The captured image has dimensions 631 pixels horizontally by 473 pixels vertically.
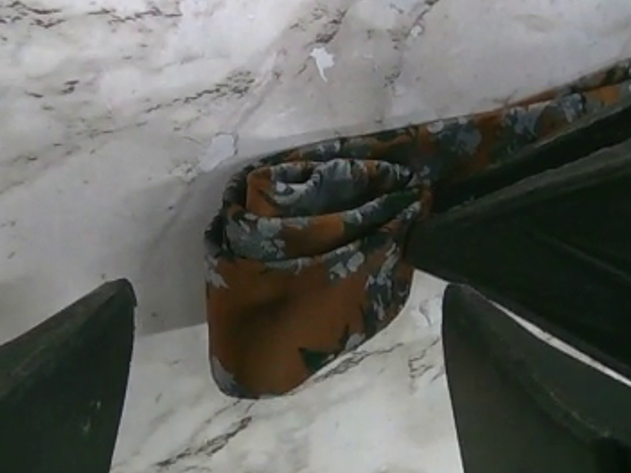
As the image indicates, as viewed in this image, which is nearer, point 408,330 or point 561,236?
point 561,236

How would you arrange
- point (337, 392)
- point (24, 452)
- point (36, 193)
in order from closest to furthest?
point (24, 452) < point (36, 193) < point (337, 392)

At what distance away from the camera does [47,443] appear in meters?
0.10

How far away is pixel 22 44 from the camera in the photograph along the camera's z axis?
16.3 cm

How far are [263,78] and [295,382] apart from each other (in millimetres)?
83

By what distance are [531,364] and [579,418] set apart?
0.77 inches

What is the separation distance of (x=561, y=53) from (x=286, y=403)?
157 mm

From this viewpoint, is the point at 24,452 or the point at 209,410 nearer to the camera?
the point at 24,452

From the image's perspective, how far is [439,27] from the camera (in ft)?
0.73

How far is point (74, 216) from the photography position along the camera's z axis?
0.18m

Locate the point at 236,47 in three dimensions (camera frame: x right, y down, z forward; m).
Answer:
(-0.021, -0.051, 0.190)

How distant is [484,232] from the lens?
18.3 cm

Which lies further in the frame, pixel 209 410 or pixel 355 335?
pixel 209 410

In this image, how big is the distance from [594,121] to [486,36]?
5.2 centimetres

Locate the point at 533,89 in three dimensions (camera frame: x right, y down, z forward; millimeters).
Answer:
(77, -52, 248)

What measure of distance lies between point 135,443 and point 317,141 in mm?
100

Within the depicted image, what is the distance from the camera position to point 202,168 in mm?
192

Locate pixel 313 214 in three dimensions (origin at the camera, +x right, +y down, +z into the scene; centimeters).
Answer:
(0.0, -0.6, 18.3)

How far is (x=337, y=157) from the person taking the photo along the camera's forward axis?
0.20 metres

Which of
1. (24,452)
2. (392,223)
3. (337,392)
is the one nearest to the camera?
(24,452)

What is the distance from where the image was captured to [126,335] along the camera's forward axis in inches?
5.58

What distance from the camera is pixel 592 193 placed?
17.0 cm

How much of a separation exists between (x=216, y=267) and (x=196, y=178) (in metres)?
0.04
